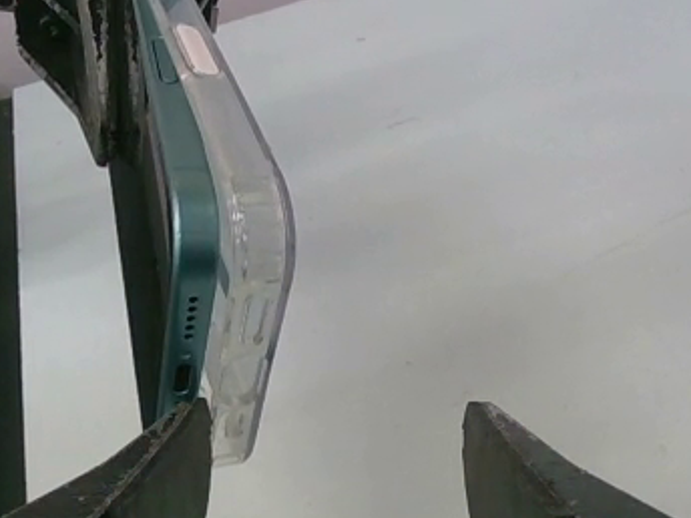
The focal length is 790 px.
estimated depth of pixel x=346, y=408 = 443 mm
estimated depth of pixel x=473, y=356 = 457 mm
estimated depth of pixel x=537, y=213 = 534 mm
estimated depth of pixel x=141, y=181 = 192 mm
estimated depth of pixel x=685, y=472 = 384 mm
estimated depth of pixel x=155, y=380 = 149 mm
